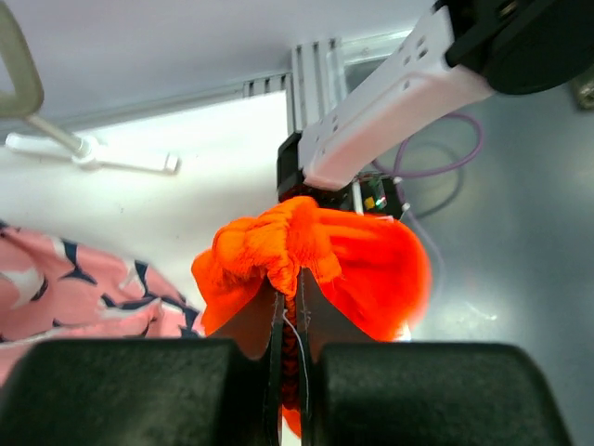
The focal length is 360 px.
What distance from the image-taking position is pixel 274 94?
24.70 inches

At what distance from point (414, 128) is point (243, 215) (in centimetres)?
32.6

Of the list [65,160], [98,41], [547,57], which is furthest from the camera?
[65,160]

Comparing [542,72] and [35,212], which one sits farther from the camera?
[35,212]

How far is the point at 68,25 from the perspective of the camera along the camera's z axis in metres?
0.566

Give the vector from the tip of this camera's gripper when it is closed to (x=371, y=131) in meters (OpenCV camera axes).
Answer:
(0.064, -0.100, 0.157)

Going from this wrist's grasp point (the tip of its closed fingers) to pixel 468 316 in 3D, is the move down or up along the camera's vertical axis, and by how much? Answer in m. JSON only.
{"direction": "down", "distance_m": 0.095}

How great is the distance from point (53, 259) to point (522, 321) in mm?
622

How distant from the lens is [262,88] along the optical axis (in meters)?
0.658

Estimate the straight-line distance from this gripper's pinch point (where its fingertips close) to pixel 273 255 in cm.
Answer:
2.7

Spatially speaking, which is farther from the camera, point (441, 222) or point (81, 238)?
point (81, 238)

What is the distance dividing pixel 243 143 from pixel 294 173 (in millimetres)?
242

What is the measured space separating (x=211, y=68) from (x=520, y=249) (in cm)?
58.8

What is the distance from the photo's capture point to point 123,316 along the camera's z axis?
47.5 centimetres

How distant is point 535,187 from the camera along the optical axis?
490 mm

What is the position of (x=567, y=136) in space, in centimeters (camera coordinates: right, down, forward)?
(37.9, -12.7, 50.4)

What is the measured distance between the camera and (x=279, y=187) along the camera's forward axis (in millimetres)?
417

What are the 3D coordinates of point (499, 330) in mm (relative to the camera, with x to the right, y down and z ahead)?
(250, 129, 445)

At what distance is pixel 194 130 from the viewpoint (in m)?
0.636

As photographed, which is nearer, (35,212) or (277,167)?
(277,167)

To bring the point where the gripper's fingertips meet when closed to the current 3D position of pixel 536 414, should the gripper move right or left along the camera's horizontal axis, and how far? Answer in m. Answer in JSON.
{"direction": "right", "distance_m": 0.022}

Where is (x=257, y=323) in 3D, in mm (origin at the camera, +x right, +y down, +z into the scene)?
(-10, 23, 85)

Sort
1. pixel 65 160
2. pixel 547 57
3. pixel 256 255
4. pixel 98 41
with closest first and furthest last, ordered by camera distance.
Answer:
pixel 256 255 < pixel 547 57 < pixel 98 41 < pixel 65 160

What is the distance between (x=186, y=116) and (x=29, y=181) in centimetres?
32.6

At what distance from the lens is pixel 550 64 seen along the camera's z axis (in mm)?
209

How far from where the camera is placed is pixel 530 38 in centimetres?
19.2

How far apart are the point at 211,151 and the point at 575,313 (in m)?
0.567
